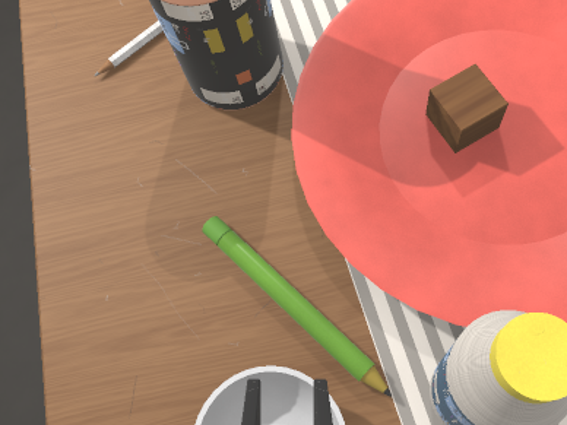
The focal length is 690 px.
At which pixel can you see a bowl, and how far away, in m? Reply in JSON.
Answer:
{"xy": [276, 415], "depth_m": 0.385}

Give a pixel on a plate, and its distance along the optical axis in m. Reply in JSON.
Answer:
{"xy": [557, 167], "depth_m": 0.413}

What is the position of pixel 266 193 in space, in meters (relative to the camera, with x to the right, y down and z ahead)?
(-0.011, -0.012, 0.434)

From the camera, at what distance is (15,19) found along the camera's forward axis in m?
1.426

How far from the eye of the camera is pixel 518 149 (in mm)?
420

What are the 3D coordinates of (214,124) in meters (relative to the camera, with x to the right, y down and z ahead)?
(-0.046, -0.058, 0.455)

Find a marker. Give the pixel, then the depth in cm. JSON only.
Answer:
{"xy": [295, 304], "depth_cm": 39.5}

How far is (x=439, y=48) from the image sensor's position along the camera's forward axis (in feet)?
1.476

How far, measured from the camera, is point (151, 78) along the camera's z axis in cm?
47.3

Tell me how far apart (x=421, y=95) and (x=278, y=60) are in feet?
0.312

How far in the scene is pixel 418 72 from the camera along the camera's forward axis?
0.446 m

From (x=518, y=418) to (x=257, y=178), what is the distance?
0.229m

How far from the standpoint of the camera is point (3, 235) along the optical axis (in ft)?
4.144

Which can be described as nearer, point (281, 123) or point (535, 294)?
point (535, 294)

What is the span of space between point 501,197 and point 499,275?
5.0 centimetres

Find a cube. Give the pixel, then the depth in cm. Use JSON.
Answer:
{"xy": [465, 108], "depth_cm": 39.8}

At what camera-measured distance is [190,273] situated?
1.386 feet

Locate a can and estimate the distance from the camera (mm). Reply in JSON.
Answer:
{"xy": [214, 12], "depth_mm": 353}

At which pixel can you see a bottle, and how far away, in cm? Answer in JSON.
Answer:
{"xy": [506, 371], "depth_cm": 23.6}

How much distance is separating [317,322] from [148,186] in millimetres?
144

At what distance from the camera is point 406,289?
38.5 cm
